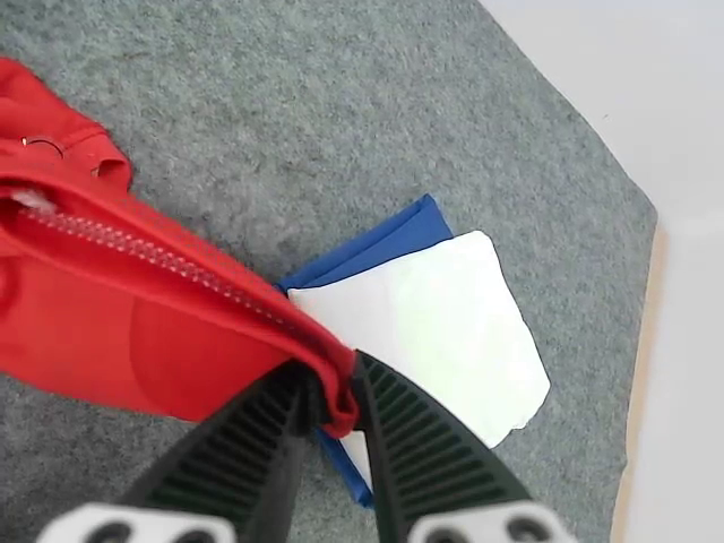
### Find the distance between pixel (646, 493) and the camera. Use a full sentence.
The picture puts pixel (646, 493) at a depth of 401 millimetres.

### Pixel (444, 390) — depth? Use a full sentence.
Seen from the camera, pixel (444, 390) lies at a depth of 278 millimetres.

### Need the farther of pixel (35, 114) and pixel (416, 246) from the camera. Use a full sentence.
Of pixel (35, 114) and pixel (416, 246), the one with the larger depth is pixel (416, 246).

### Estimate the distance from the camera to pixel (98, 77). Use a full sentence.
The distance from the camera to pixel (98, 77) comes out to 233 millimetres.

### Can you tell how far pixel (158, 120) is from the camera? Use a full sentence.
The estimated depth of pixel (158, 120) from the camera is 244 millimetres.

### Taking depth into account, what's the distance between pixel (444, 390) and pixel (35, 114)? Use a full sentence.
The distance of pixel (444, 390) from pixel (35, 114) is about 229 millimetres.

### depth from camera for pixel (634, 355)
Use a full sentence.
The distance from the camera to pixel (634, 355) is 435 millimetres.

